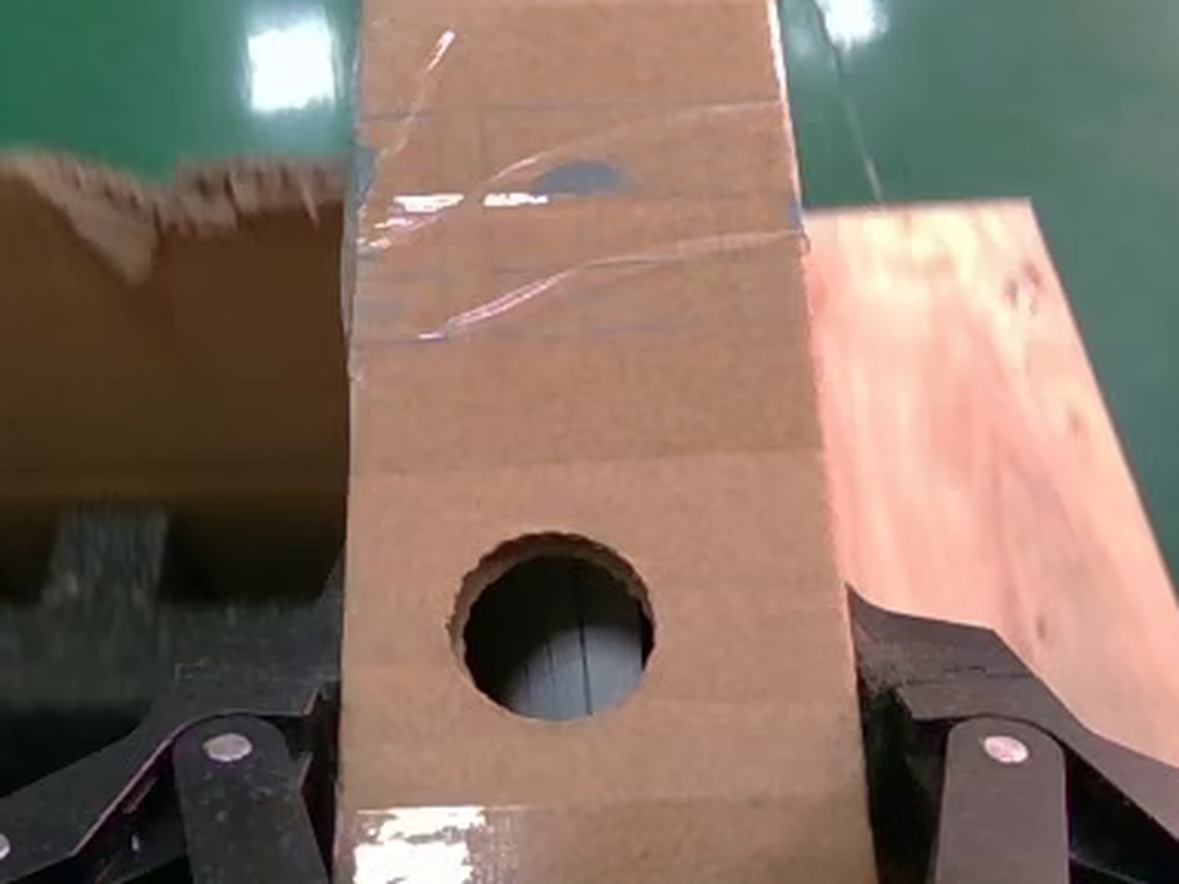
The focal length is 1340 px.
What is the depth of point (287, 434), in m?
0.464
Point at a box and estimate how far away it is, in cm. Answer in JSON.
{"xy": [575, 388], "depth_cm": 13.8}
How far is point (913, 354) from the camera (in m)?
1.358
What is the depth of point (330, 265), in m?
0.390
